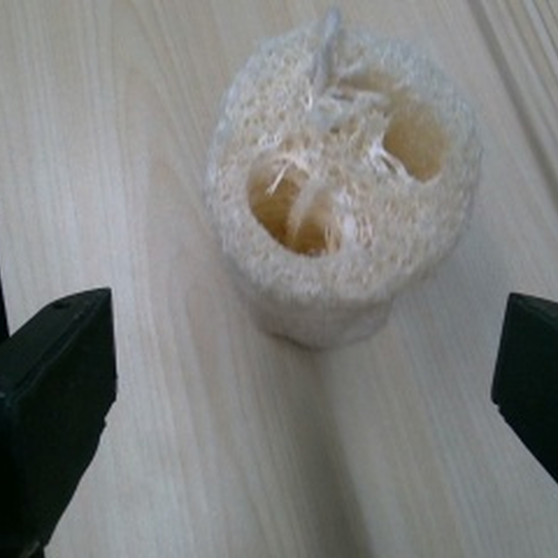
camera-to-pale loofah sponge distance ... 10.7 cm.
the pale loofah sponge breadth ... 5.8 cm.
